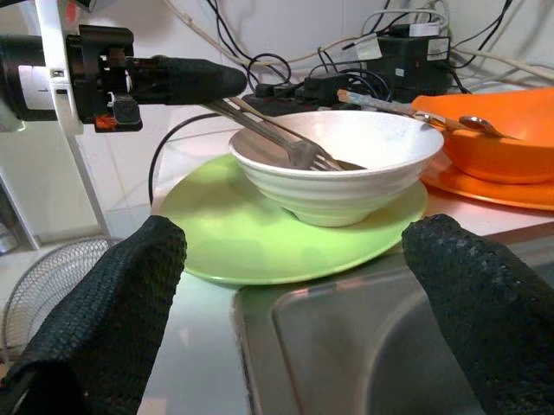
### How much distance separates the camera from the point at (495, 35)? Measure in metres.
Approx. 0.575 metres

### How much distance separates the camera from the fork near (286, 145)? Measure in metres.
Approx. 0.286 metres

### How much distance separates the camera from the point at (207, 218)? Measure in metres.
Approx. 0.284 metres

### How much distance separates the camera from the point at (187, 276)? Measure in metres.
Approx. 0.229 metres

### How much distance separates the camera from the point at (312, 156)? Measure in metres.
Approx. 0.282 metres

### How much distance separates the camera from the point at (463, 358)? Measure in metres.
Approx. 0.077 metres

